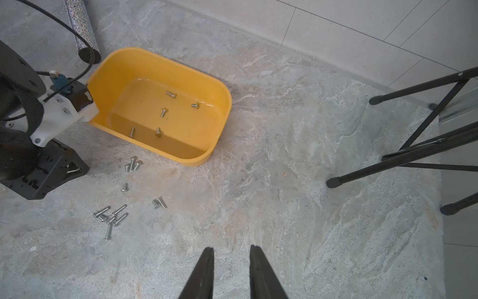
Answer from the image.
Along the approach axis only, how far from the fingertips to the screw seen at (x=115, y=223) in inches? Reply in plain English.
5.7 inches from the fingertips.
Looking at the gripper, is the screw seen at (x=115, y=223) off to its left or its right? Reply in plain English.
Hmm, left.
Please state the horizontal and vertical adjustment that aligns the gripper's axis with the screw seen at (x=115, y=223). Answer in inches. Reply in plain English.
It's 7.9 inches to the left and 5.2 inches down in the gripper's frame.
